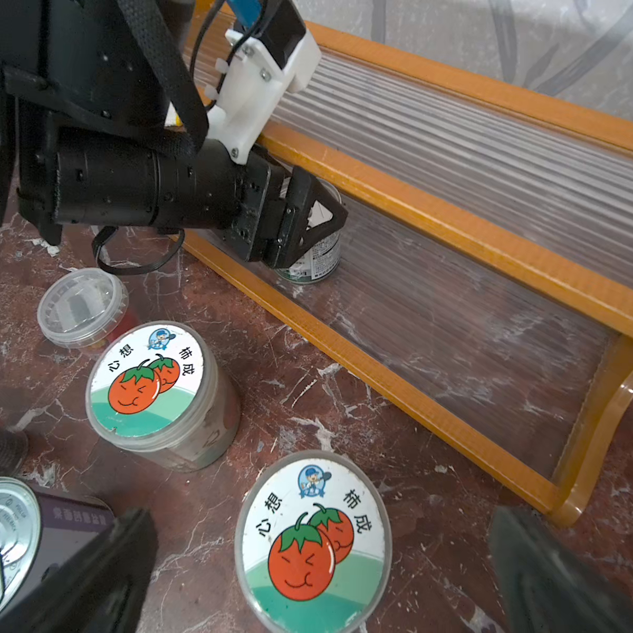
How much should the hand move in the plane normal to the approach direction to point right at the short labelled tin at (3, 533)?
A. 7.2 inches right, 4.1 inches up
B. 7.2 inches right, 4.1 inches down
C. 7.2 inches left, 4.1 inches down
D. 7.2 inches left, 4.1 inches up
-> C
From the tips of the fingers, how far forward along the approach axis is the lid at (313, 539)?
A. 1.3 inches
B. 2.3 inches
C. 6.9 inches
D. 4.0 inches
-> B
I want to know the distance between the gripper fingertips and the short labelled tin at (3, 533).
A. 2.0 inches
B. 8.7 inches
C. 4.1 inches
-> B
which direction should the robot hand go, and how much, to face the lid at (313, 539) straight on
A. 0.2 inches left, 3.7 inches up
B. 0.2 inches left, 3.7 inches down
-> B
